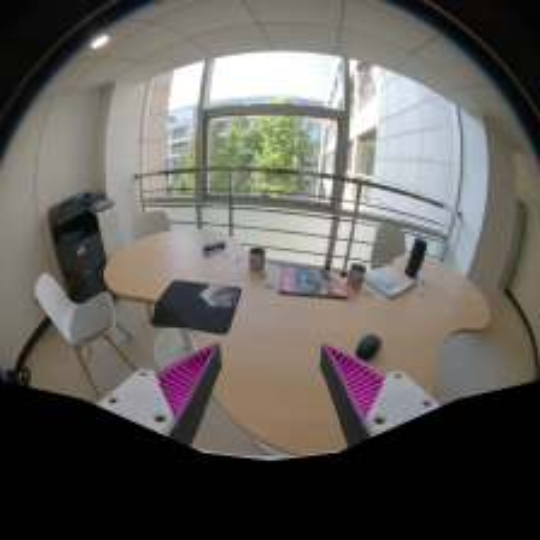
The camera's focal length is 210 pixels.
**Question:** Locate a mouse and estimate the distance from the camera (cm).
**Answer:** (367, 345), 52cm

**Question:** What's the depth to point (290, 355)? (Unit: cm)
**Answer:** The depth at point (290, 355) is 54cm.

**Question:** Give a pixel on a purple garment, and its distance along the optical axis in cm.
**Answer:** This photo doesn't show any purple garment.

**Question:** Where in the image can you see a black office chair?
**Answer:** There isn't a black office chair in this view.

